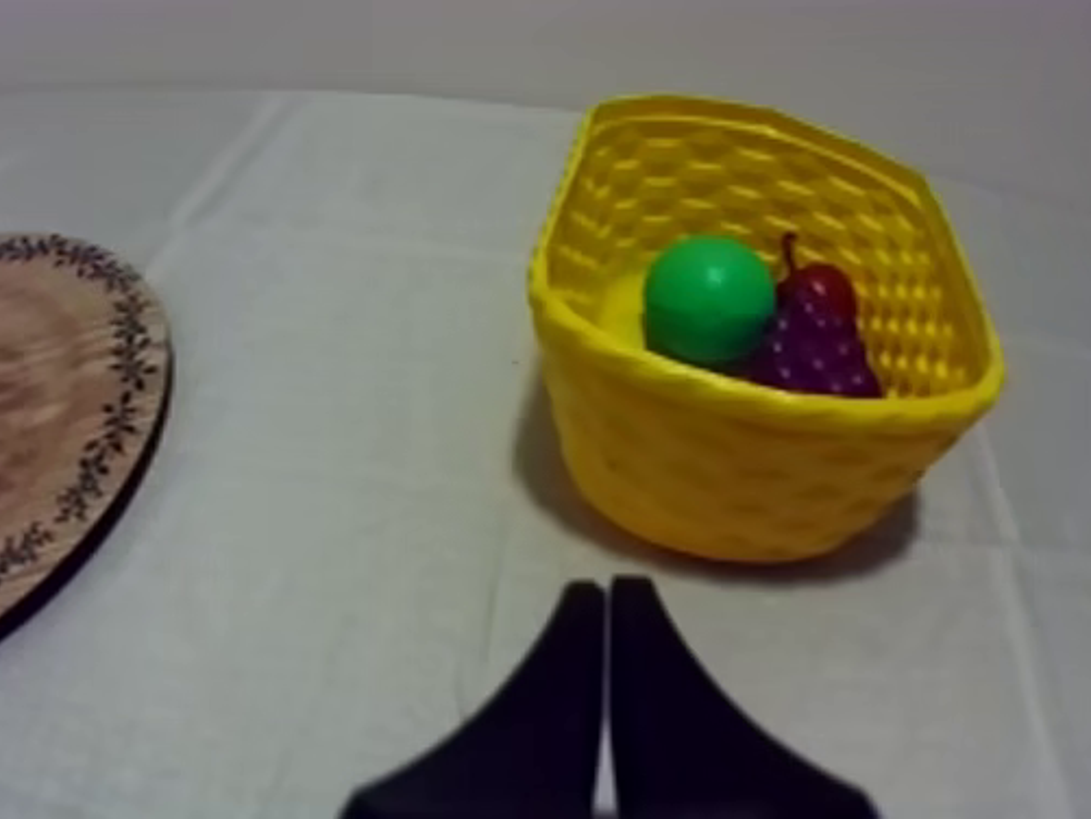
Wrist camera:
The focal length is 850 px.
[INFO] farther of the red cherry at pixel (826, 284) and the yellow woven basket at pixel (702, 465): the red cherry
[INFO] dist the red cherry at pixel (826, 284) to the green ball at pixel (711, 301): 0.083 m
